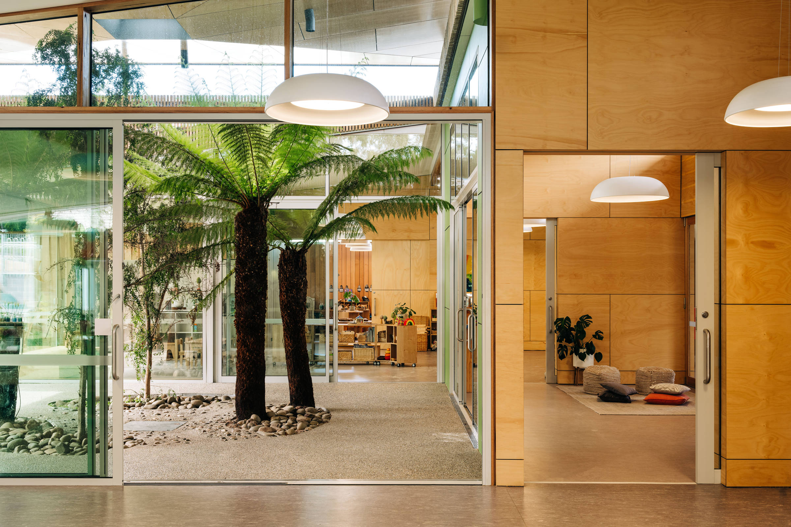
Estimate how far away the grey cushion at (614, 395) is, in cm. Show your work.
Endpoints: (597, 396), (630, 398)
Real size ~ 36.2 cm
Size in the image = sqrt((630 - 597)**2 + (398 - 396)**2) = 33 px
Focal length ~ 580 px
Distance = focal length * real size / size in the image = 580 * 36.2 / 33 = 636.2 cm
